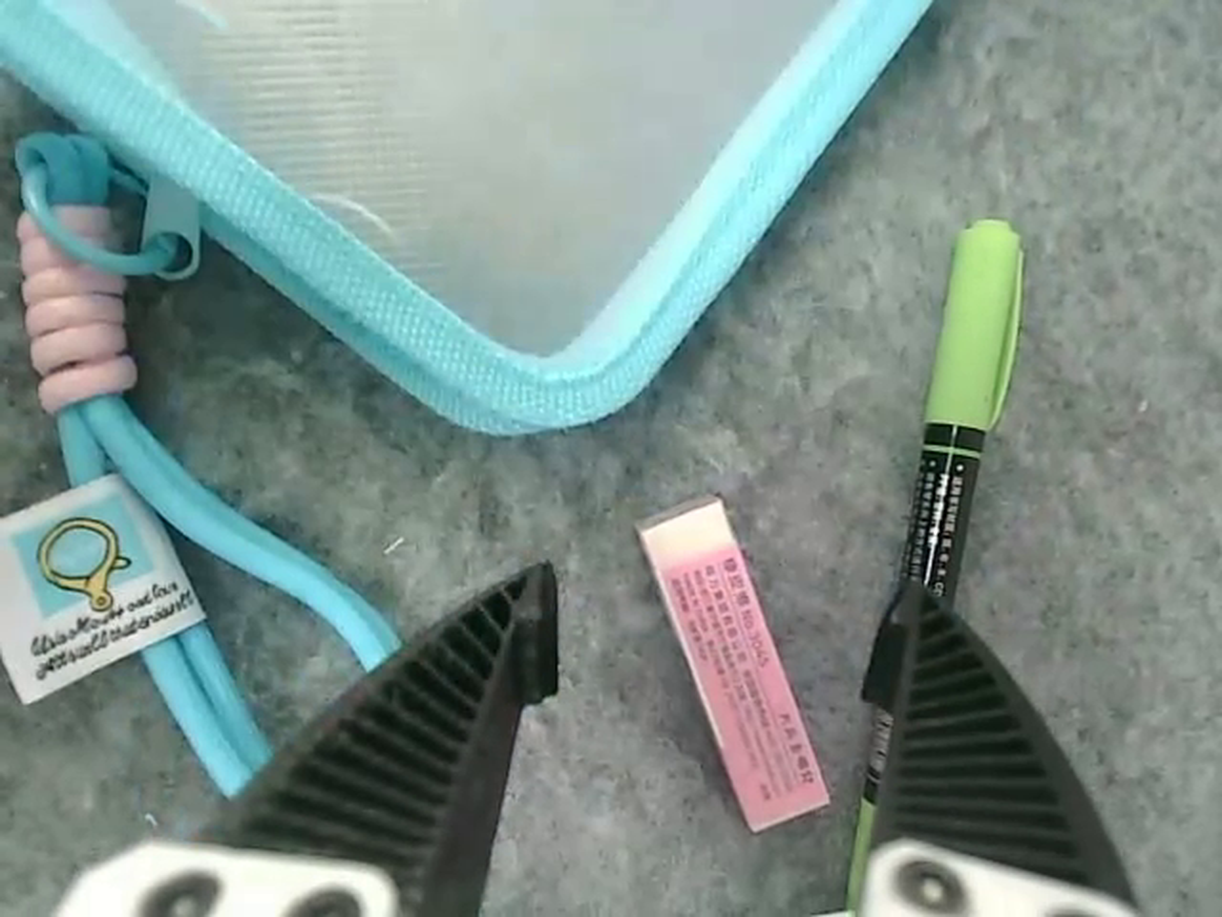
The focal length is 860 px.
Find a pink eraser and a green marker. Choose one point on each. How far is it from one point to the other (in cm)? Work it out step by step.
Pink eraser: pixel (734, 661), depth ≈ 15.9 cm
Green marker: pixel (946, 516), depth ≈ 17.3 cm
Gap in the image plane ≈ 5.1 cm
Depth gap = 17.3 - 15.9 = 1.4 cm
Distance = sqrt(gap in the image plane^2 + depth gap^2) = sqrt(5.1^2 + 1.4^2) = 5.3 cm
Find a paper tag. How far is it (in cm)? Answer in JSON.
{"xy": [94, 564], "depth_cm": 14.8}
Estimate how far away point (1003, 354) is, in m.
0.18
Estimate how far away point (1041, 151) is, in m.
0.19
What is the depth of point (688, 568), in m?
0.16
